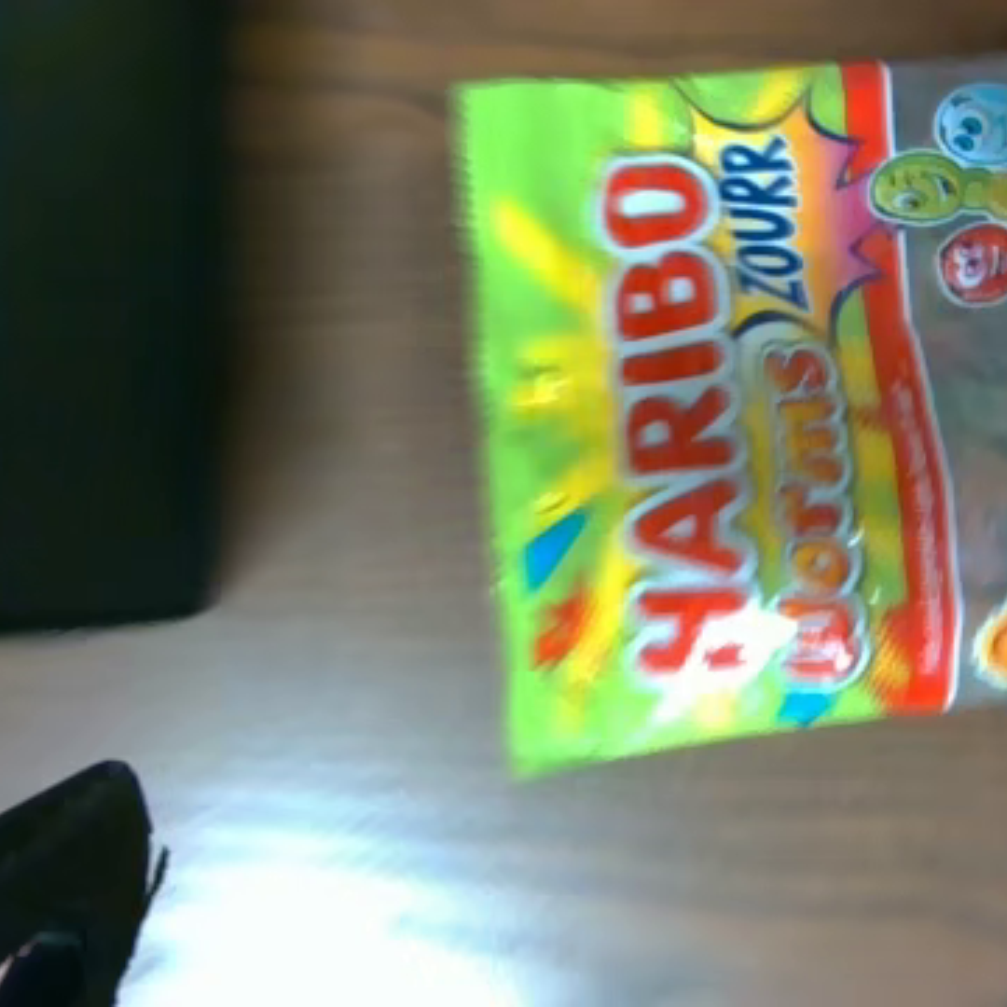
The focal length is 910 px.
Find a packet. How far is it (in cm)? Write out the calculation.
Pixel: (966, 393)
Edge pixels: (937, 63), (997, 701)
Span in the image = sqrt((997 - 937)^2 + (701 - 63)^2) = 641 px
Physical span: about 13.2 cm
Depth = focal length * physical span / span in the image = 910 * 13.2 / 641 = 18.7 cm
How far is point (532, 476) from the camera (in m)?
0.186
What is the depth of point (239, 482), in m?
0.201
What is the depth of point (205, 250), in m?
0.200
